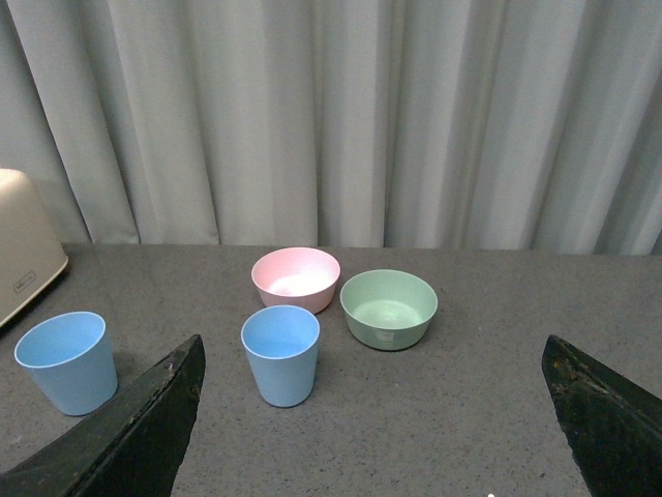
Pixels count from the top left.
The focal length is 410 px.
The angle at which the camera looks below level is 29°.
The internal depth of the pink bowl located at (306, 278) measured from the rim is 0.044 meters.
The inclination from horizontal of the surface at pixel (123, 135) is 89°.
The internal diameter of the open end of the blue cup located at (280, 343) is 0.072 meters.
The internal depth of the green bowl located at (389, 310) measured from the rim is 0.044 meters.
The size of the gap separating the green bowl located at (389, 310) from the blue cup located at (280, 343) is 0.057 meters.
